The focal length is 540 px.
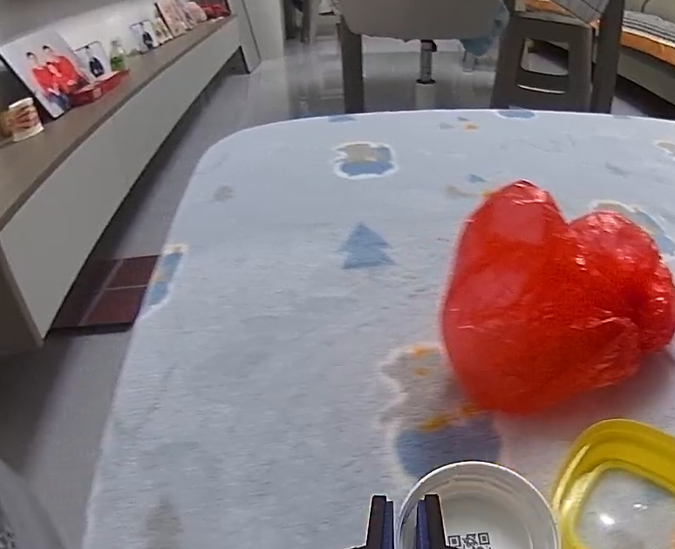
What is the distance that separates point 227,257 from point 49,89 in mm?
1080

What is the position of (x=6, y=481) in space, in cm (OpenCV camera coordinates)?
(-14.7, 8.0, 18.8)

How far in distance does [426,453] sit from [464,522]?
88mm

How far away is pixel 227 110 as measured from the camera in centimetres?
239.9

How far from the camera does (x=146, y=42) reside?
73.05 inches

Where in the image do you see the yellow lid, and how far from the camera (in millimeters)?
[644,522], 167 millimeters

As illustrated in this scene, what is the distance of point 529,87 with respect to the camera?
1.616 meters

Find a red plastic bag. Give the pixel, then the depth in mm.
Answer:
[544,308], 211 mm

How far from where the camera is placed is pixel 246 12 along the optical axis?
3229 millimetres

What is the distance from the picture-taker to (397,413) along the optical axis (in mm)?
230

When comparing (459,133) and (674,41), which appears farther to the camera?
(674,41)

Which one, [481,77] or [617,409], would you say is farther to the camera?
[481,77]

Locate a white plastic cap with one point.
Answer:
[483,544]

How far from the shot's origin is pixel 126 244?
4.398 ft

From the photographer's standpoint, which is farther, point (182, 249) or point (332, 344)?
point (182, 249)

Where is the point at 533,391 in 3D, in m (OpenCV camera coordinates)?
(0.082, 0.048, 0.211)

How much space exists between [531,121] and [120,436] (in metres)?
0.529

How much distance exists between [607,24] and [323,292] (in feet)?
4.680

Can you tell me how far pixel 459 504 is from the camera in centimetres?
12.5

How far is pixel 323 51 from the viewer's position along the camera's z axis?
11.796ft

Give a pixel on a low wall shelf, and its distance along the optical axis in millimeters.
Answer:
[56,203], 812 millimeters
